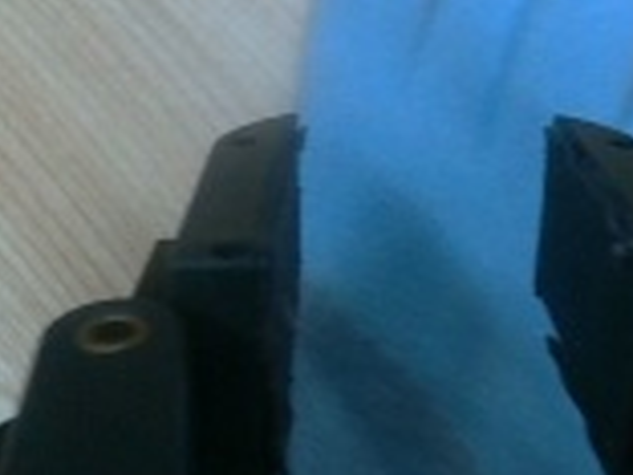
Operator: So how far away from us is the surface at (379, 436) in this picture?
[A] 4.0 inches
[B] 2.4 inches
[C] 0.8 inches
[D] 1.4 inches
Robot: A
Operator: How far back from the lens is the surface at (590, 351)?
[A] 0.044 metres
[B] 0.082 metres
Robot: B
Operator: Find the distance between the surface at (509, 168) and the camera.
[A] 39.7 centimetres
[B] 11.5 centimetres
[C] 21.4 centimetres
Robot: B
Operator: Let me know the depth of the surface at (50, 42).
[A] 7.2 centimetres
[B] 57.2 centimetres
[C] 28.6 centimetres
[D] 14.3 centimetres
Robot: D
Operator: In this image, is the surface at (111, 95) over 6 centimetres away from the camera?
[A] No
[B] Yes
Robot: B
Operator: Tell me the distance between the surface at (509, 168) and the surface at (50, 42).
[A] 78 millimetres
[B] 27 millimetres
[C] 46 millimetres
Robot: A
